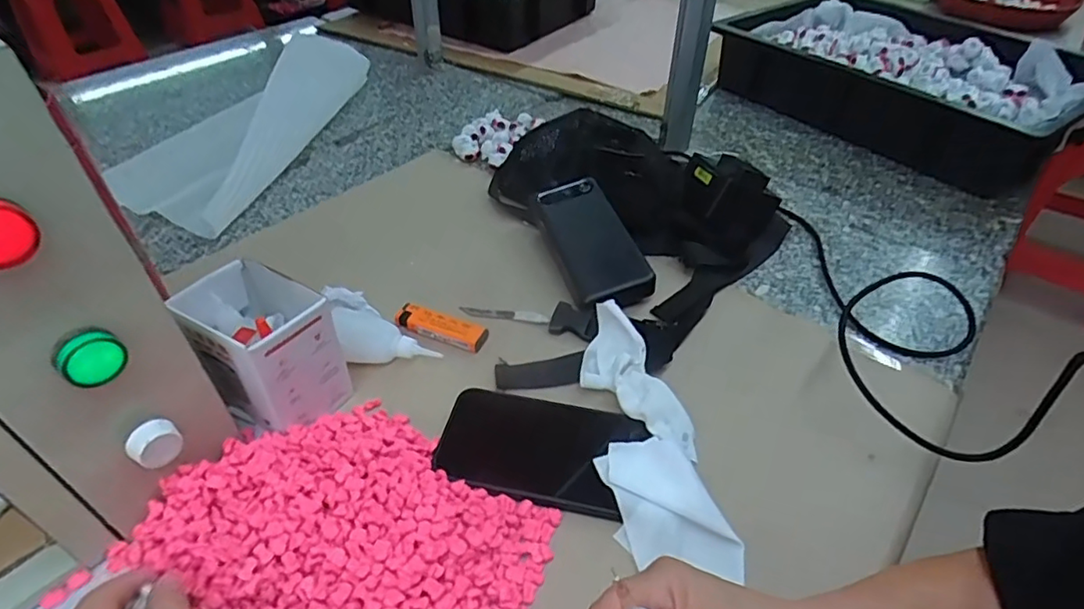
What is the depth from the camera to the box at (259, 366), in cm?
41.3
